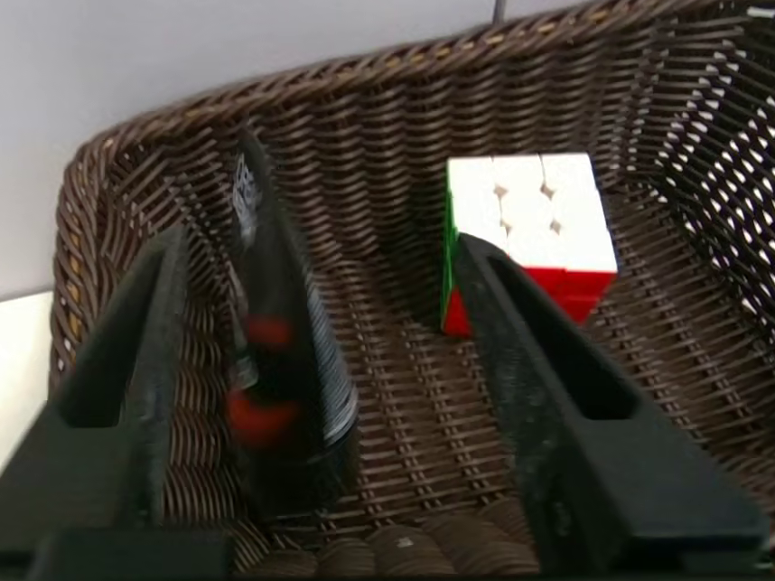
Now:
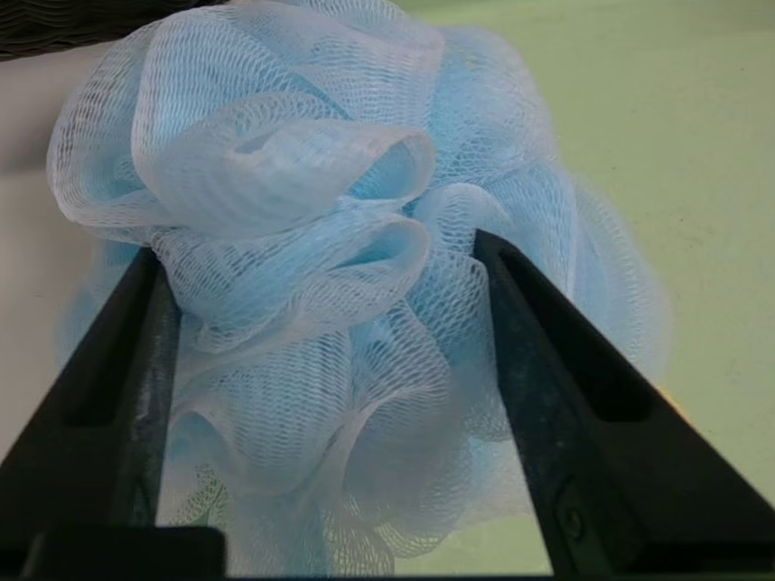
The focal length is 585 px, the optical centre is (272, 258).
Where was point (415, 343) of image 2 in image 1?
out of view
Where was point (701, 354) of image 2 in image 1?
out of view
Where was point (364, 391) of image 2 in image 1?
out of view
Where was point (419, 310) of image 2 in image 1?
out of view
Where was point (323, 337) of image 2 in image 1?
out of view
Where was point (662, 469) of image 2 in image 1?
on the gripper
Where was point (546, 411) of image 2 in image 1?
on the gripper
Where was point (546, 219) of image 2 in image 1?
out of view
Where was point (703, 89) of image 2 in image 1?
out of view
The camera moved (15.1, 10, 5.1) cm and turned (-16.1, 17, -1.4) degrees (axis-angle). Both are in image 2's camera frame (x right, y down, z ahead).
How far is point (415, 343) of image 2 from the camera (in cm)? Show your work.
In image 1: out of view, so can't triangulate
Depth by eye ≈ 11.0 cm
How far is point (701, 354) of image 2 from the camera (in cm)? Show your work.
In image 1: out of view, so can't triangulate
Depth by eye ≈ 21.5 cm
